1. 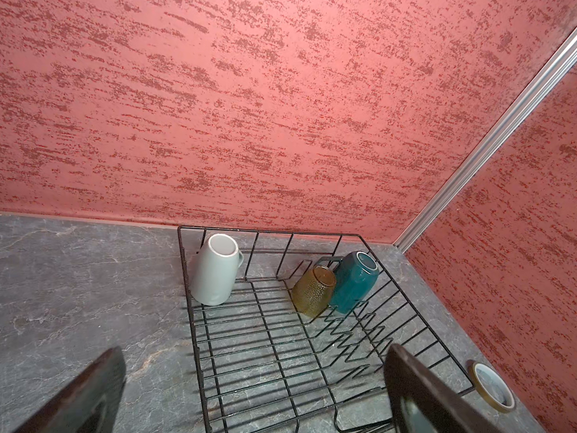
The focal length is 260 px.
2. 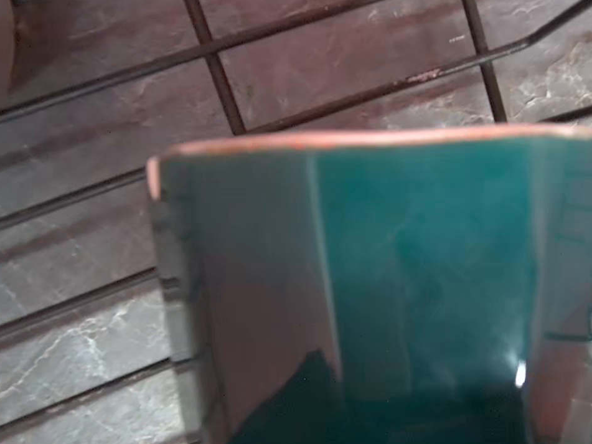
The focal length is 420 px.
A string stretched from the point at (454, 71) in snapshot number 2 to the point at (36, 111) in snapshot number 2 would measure one hundred forty millimetres.
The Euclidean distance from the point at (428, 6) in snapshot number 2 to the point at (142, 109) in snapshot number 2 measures one hundred four millimetres.
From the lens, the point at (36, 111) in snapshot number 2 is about one hundred sixty-one millimetres away.
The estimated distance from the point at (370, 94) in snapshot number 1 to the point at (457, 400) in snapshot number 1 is five hundred eighty-eight millimetres.
